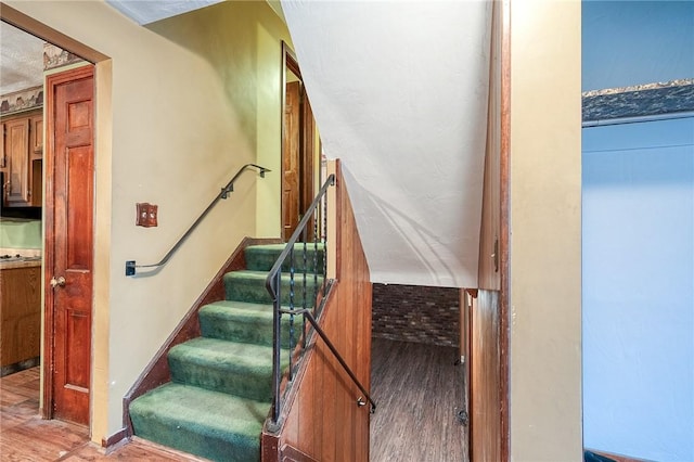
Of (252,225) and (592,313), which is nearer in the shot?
(592,313)

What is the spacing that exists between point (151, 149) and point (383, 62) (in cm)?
148

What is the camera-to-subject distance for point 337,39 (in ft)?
4.87

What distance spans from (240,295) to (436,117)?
6.27ft

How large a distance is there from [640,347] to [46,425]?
2966 millimetres

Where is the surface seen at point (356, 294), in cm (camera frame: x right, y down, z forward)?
(7, 49, 241)

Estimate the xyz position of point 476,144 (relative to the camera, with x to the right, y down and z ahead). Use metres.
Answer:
(0.67, -0.45, 1.60)

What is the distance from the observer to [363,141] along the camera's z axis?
1799mm

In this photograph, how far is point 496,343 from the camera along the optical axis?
1.07m

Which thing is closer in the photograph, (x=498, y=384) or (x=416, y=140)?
(x=498, y=384)

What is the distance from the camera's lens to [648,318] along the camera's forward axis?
3.27 feet

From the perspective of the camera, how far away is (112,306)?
1681 millimetres

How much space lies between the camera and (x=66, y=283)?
72.7 inches

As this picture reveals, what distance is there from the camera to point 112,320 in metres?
1.68

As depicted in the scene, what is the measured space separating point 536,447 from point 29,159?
14.6ft

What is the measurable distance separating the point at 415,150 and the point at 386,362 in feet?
16.5

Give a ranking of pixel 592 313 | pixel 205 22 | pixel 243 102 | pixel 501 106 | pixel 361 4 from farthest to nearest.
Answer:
pixel 243 102 → pixel 205 22 → pixel 361 4 → pixel 592 313 → pixel 501 106

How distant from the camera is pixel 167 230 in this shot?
6.64 ft

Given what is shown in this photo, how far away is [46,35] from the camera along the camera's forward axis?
142 cm

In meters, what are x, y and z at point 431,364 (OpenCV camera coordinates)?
(1.56, 2.49, 5.74)

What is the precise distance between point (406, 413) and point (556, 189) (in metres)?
4.24

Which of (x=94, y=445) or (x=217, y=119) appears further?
(x=217, y=119)

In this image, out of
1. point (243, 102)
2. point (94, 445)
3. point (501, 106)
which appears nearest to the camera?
point (501, 106)
